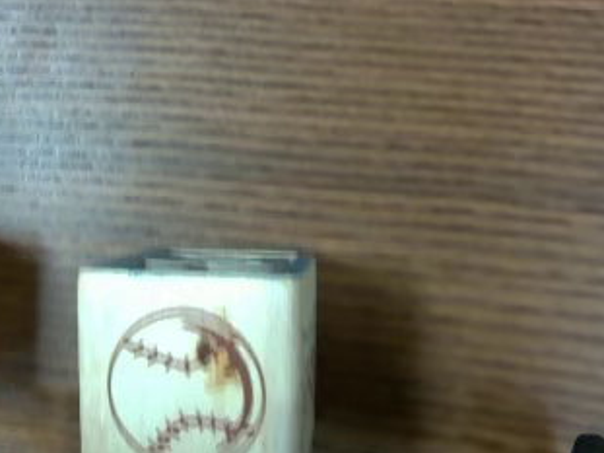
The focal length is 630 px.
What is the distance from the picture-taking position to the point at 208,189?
4.22 inches

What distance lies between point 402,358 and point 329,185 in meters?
0.031

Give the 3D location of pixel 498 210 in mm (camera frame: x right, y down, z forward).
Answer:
(31, -2, 102)

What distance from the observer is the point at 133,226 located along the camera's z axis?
0.358 ft

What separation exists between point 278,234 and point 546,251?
0.043 meters

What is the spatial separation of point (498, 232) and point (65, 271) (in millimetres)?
75

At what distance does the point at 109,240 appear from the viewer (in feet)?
0.360

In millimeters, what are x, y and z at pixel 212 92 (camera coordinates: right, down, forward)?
(-15, -23, 106)

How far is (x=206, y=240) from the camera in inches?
4.24

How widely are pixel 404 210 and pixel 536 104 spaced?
26mm

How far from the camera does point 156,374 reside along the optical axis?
0.078 metres

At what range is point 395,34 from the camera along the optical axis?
0.102m

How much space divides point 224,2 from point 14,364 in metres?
0.075

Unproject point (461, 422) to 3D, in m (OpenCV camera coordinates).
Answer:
(0.026, 0.032, 0.105)

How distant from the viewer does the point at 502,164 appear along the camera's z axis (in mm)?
101

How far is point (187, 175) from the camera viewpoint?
0.108 meters

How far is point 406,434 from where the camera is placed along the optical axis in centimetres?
10.6

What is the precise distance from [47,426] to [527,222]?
91 mm
